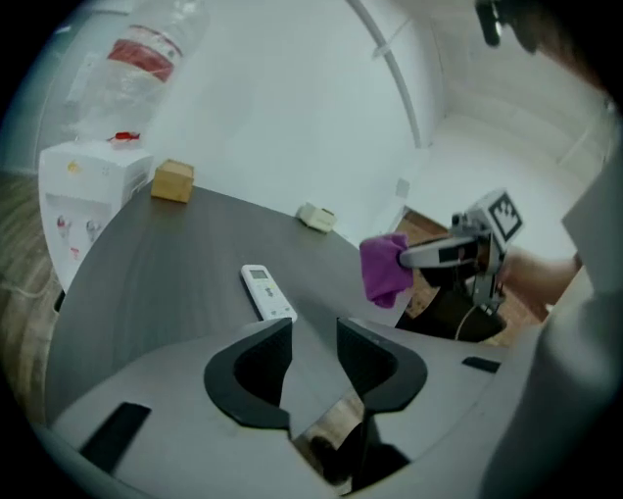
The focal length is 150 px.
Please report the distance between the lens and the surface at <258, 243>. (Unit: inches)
15.7 in or so.

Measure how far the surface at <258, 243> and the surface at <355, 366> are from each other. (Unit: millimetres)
I'd say 375 mm.

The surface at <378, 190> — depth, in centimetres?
134.2 cm or so.

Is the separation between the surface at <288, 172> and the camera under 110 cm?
Yes.

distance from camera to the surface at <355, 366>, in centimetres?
8.4 cm or so.

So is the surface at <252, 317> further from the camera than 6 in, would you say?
Yes.

